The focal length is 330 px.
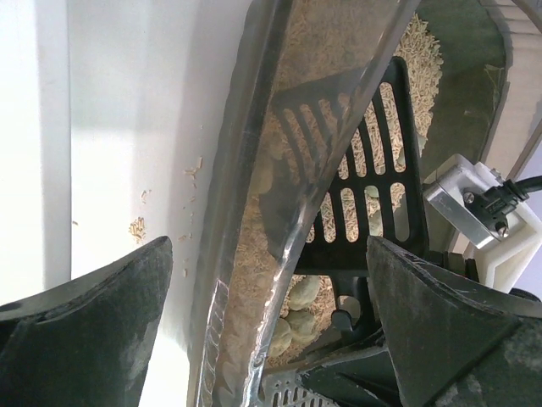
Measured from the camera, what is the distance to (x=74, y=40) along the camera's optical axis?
156 millimetres

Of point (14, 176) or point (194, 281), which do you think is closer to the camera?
point (14, 176)

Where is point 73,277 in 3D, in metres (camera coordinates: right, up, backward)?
(-0.117, -0.043, -0.190)

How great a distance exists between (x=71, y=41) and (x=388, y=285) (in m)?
0.179

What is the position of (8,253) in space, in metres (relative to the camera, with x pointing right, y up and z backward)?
(-0.135, -0.025, -0.165)

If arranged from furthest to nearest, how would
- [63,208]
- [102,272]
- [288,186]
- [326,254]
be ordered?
[326,254] > [63,208] > [288,186] > [102,272]

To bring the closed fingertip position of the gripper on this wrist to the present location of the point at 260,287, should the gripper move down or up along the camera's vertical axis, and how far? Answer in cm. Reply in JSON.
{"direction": "down", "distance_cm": 2.3}

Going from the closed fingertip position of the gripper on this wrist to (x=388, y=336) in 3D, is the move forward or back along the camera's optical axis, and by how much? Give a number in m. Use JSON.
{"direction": "back", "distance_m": 0.026}

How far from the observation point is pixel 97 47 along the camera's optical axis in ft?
0.531

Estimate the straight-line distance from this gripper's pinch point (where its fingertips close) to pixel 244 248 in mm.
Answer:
23

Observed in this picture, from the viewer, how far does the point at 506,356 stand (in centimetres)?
6.1

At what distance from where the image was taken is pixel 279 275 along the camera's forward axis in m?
0.160

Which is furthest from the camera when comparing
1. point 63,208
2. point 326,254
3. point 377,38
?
point 326,254

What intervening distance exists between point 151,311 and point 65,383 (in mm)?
50

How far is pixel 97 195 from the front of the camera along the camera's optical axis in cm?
18.4

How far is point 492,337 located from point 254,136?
12.2cm

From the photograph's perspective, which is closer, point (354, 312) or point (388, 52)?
point (388, 52)

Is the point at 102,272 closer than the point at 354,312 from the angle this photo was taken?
Yes

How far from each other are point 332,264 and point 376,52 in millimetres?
121

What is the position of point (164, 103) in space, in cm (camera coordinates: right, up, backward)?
(-6.3, 5.8, -19.0)

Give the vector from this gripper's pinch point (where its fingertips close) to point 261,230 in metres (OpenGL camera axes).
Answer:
(-0.004, 0.006, -0.013)

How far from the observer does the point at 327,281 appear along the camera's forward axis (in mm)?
304

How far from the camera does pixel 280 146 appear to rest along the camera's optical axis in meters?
0.152

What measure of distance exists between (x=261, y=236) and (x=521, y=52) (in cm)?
22.8

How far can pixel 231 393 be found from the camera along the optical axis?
184 mm

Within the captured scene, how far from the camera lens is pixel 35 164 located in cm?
16.0

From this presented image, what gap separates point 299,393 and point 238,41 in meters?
0.248
